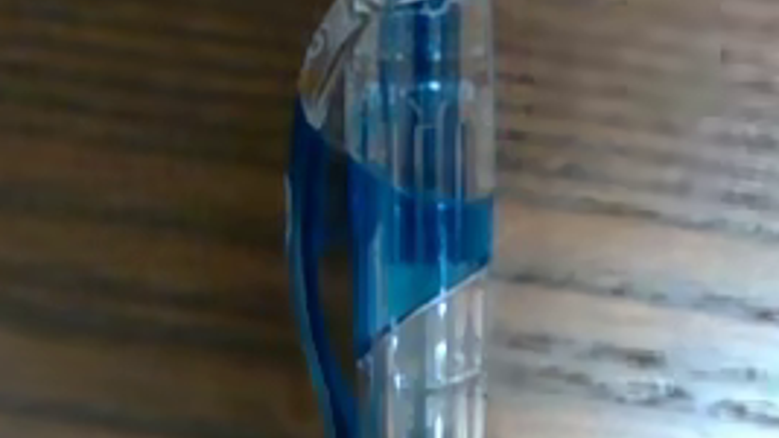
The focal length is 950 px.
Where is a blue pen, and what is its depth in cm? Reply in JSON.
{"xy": [392, 121], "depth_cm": 7.5}
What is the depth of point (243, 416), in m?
0.09
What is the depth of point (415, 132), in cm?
7.6
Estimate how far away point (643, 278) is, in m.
0.09
